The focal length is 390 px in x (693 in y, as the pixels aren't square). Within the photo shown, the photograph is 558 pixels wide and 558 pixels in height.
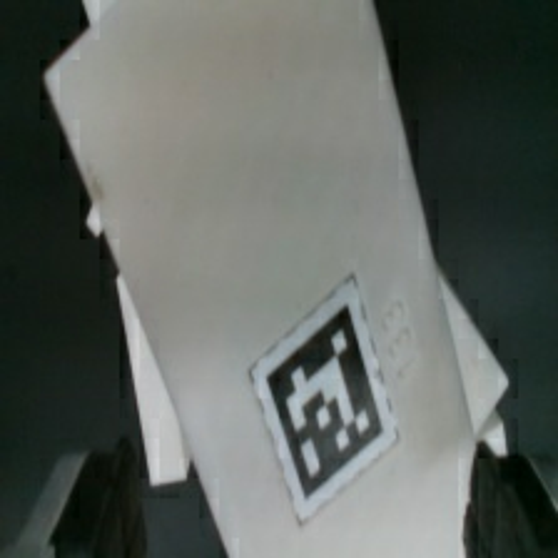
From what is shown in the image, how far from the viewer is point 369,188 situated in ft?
0.264

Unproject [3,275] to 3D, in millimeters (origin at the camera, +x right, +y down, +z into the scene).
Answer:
(-161, 0, 227)

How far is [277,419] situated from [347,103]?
41 mm

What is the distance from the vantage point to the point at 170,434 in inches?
5.38

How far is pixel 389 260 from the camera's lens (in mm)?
83

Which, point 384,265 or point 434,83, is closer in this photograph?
point 384,265

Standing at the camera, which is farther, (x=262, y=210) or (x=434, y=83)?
(x=434, y=83)

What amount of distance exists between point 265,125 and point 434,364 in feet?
0.157

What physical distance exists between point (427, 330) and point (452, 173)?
15.6 centimetres

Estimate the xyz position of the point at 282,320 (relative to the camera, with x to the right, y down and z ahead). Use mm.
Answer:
(0, 5, 83)

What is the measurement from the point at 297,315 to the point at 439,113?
0.169m

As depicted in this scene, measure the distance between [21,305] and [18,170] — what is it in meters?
0.045

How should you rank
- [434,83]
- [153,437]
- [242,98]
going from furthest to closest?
[434,83], [153,437], [242,98]

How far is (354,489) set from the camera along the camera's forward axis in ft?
0.300

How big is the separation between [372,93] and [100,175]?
0.175 feet

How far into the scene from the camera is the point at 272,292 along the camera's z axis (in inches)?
3.23

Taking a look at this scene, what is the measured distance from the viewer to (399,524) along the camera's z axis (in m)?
0.094

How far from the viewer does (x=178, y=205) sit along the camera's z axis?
77 mm

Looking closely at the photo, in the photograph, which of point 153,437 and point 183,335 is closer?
point 183,335

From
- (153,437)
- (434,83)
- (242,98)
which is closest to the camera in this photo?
(242,98)

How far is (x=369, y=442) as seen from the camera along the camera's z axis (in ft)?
0.295

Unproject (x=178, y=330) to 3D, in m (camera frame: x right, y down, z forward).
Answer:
(-0.022, 0.006, 0.081)

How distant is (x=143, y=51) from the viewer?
0.072m
